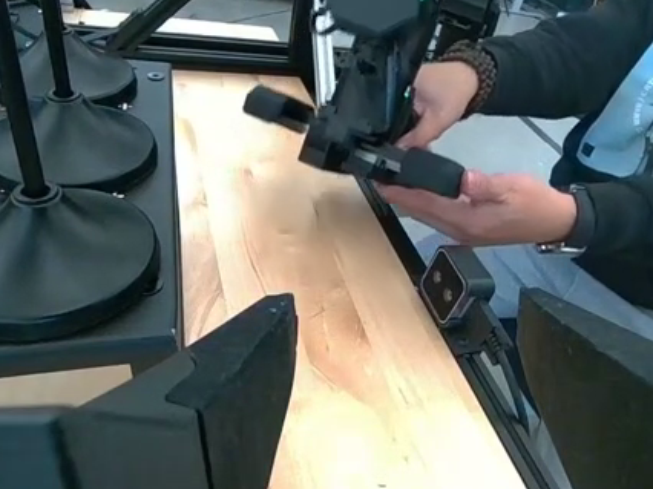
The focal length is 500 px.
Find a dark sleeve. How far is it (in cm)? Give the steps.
Location: (564, 62)
Edge pixels: (560, 17), (603, 102)
Size in pixels = sqrt((603 - 560)**2 + (102 - 17)**2) = 95 px
Actual size ~ 9.9 cm
Depth = focal length * actual size / size in pixels = 500 * 9.9 / 95 = 52.1 cm
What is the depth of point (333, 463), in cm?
27.6
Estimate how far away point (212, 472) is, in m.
0.061
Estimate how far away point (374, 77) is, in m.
0.318
